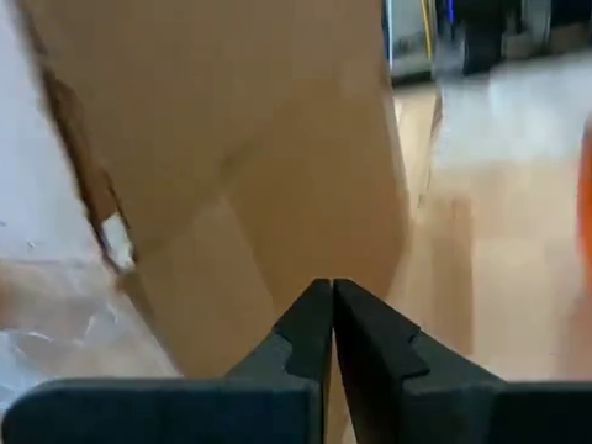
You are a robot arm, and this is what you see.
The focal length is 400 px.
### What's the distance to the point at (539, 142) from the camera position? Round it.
~37 cm

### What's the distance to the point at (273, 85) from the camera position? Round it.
~15 cm

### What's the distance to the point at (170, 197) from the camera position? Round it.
~11 cm

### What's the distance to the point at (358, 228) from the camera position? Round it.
~22 cm

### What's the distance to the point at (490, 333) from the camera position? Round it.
~22 cm

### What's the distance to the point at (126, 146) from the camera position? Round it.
~9 cm

